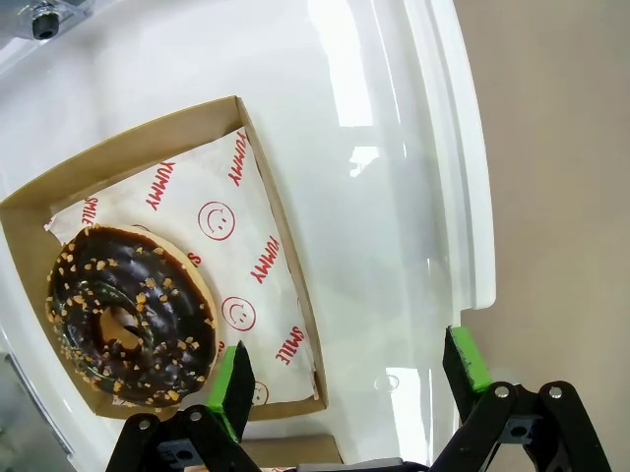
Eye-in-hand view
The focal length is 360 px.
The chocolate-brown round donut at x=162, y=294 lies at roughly 6 inches from the camera.
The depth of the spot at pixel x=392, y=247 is 6 inches.
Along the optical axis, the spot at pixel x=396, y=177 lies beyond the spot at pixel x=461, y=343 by 1 inch.
